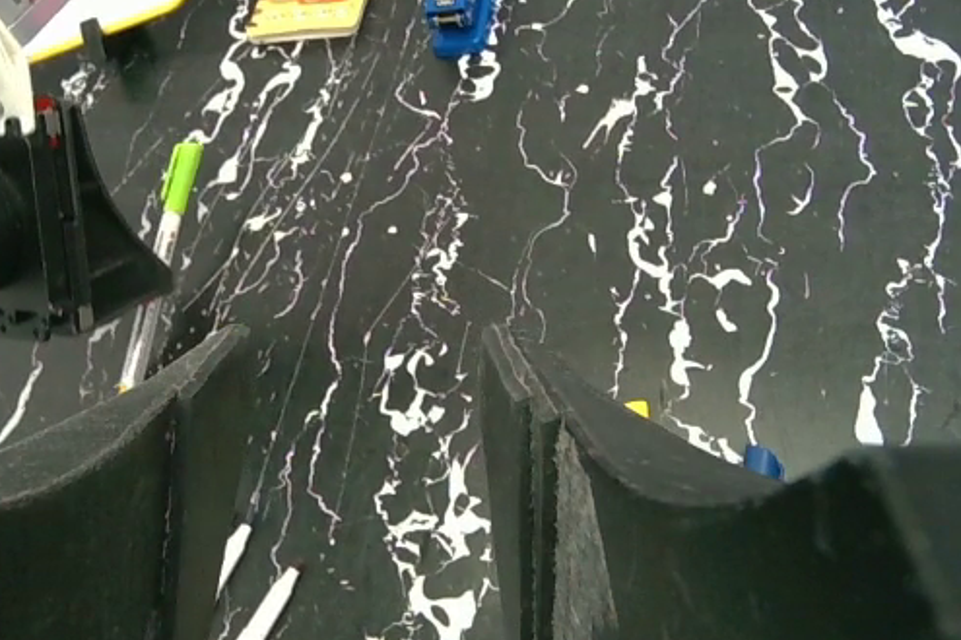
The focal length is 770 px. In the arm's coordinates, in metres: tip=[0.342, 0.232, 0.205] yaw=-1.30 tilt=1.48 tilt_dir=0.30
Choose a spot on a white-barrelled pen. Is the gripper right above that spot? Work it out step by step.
White-barrelled pen: at (253, 639)
Going straight down, the gripper lands at: (542, 548)
Offset right in the image ≈ -0.119 m
Offset up in the image ≈ -0.026 m
Image right, in the arm's axes = (cos(yaw), sin(yaw)) = (cos(-1.30), sin(-1.30)) = (0.267, -0.964)
Image up, in the arm's axes = (-sin(yaw), cos(yaw)) = (0.964, 0.267)
Move = offset right × image right + offset up × image up = -0.119 × (0.267, -0.964) + (-0.026) × (0.964, 0.267) = (-0.057, 0.108) m
Target = tip + move = (0.342, 0.232) + (-0.057, 0.108) = (0.285, 0.340) m
Distance to move = √((-0.057)² + 0.108²) = 0.122 m
Lined up (within 0.02 m)? 0.122 ≥ 0.02, so no
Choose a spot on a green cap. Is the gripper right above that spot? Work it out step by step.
Green cap: at (175, 192)
Going straight down, the gripper lands at: (542, 548)
Offset right in the image ≈ -0.168 m
Offset up in the image ≈ 0.188 m
Image right, in the arm's axes = (cos(yaw), sin(yaw)) = (cos(-1.30), sin(-1.30)) = (0.267, -0.964)
Image up, in the arm's axes = (-sin(yaw), cos(yaw)) = (0.964, 0.267)
Move = offset right × image right + offset up × image up = -0.168 × (0.267, -0.964) + 0.188 × (0.964, 0.267) = (0.136, 0.212) m
Target = tip + move = (0.342, 0.232) + (0.136, 0.212) = (0.478, 0.444) m
Distance to move = √(0.136² + 0.212²) = 0.252 m
Lined up (within 0.02 m)? 0.252 ≥ 0.02, so no
